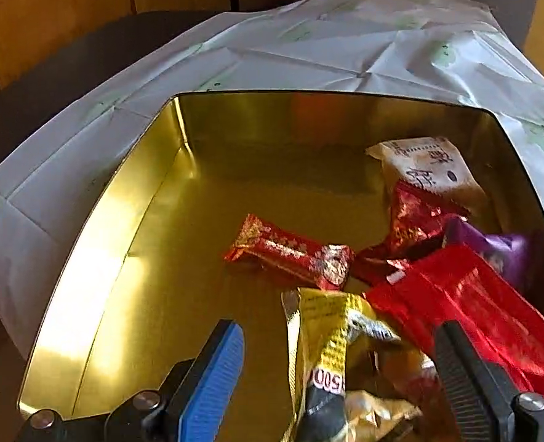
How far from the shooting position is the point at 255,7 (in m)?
1.160

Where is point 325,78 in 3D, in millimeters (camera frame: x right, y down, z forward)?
(55, -159, 399)

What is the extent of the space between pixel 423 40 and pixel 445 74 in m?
0.087

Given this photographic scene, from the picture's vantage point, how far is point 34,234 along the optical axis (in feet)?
0.942

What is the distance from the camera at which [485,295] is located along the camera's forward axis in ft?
0.524

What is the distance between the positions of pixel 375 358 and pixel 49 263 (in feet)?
0.823

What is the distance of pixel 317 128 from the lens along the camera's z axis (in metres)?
0.311

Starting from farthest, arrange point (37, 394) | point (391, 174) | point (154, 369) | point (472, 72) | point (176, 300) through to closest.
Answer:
1. point (472, 72)
2. point (391, 174)
3. point (176, 300)
4. point (154, 369)
5. point (37, 394)

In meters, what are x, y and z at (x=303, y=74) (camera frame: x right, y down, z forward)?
(0.031, -0.168, 0.411)

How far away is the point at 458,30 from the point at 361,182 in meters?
0.344

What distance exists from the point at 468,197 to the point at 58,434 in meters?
0.255

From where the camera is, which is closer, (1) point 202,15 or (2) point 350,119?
(2) point 350,119

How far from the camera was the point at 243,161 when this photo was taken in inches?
12.44

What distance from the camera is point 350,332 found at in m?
0.166

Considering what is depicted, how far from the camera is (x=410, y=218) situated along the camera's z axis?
0.710 ft

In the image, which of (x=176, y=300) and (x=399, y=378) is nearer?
(x=399, y=378)

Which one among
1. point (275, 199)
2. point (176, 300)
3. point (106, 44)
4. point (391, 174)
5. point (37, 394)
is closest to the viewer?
point (37, 394)

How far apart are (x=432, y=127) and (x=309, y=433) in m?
0.251

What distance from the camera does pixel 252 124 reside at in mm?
318

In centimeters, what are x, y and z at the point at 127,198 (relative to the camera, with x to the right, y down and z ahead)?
(-10.5, -1.6, 25.9)

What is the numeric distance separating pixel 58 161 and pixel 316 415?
1.156 feet

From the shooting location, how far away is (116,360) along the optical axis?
0.209 meters

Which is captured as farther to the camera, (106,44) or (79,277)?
(106,44)
